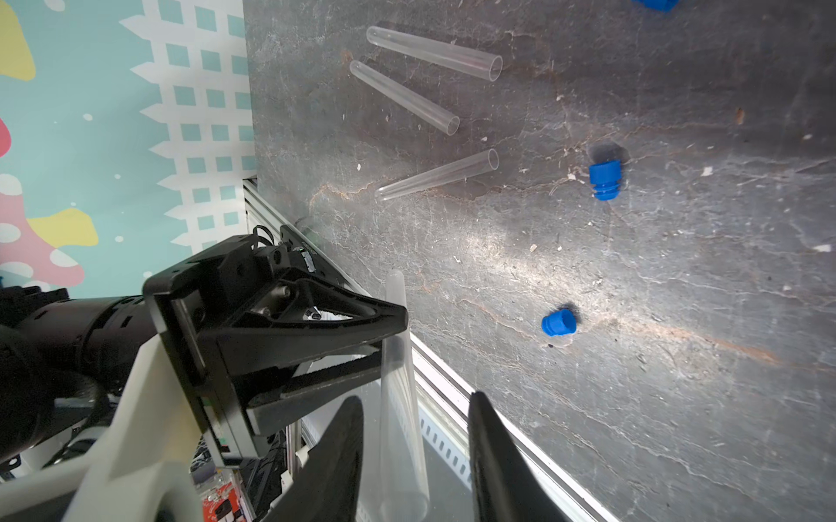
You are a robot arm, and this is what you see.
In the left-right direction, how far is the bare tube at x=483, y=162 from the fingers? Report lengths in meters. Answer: right 0.05 m
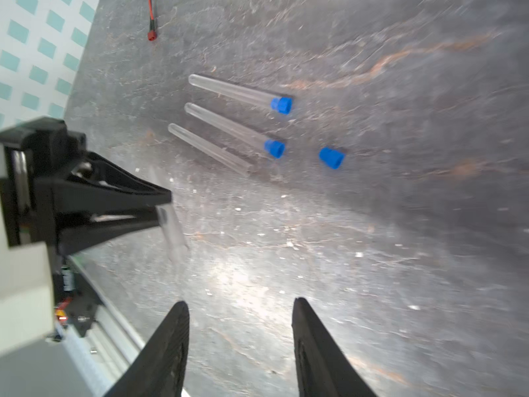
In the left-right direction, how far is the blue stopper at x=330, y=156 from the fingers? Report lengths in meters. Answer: right 0.09 m
